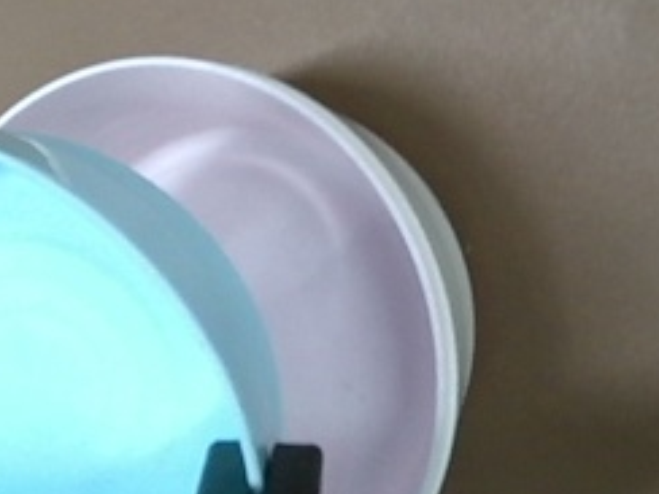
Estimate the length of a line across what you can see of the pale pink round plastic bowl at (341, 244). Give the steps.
Actual size ~ 11.0 cm
Opposite edges: (138, 60), (447, 456)
Size in pixels = sqrt((447 - 138)**2 + (456 - 60)**2) = 502 px
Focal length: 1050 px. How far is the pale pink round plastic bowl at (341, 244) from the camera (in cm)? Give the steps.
Distance from the camera = focal length * actual size / size in pixels = 1050 * 11.0 / 502 = 23.0 cm
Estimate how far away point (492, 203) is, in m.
0.235
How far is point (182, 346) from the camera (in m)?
0.183
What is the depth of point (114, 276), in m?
0.184
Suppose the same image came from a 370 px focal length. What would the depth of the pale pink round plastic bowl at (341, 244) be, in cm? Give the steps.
Distance from the camera = focal length * actual size / size in pixels = 370 * 11.0 / 502 = 8.1 cm
